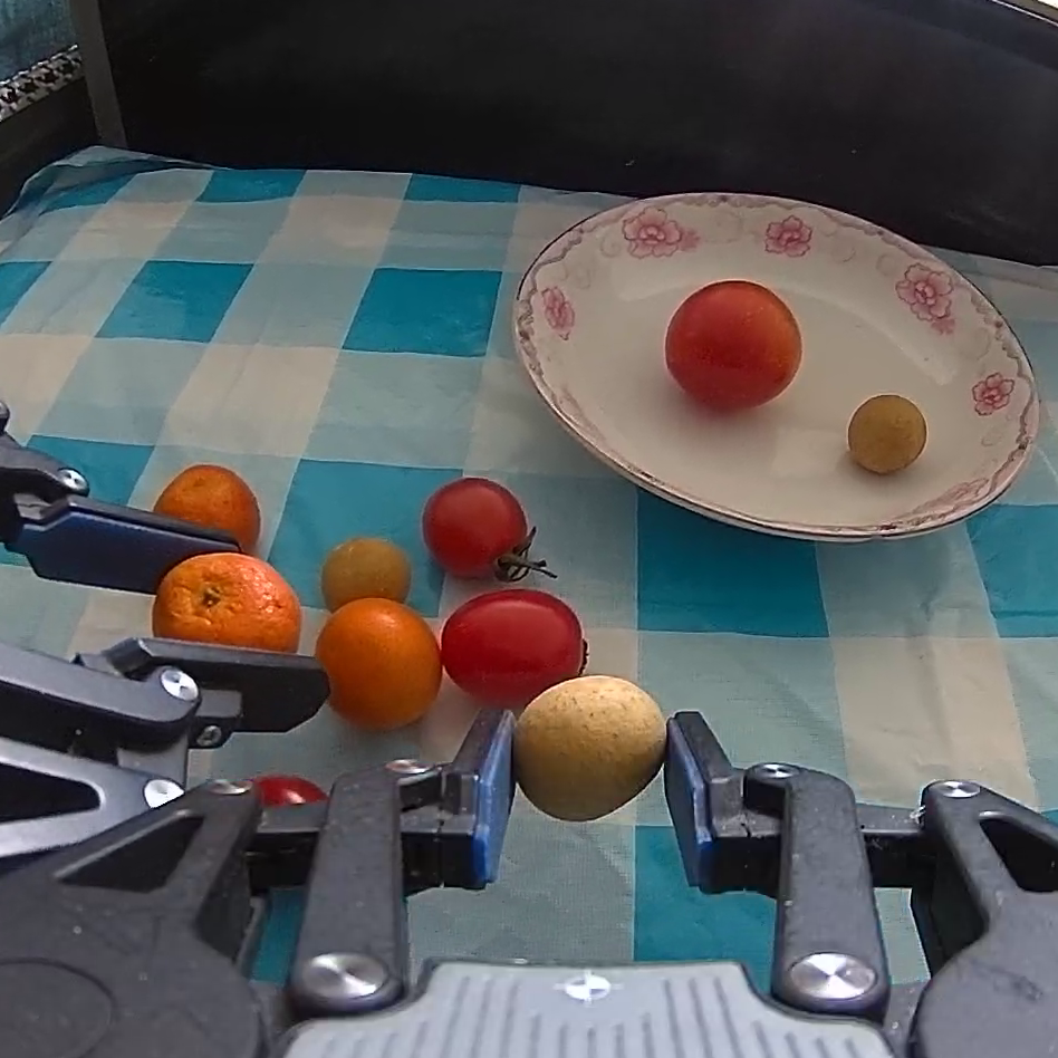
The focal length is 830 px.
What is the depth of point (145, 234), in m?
0.329
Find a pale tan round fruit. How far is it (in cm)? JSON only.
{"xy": [593, 750], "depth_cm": 13.0}
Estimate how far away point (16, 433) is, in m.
0.248
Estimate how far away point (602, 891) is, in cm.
17.8
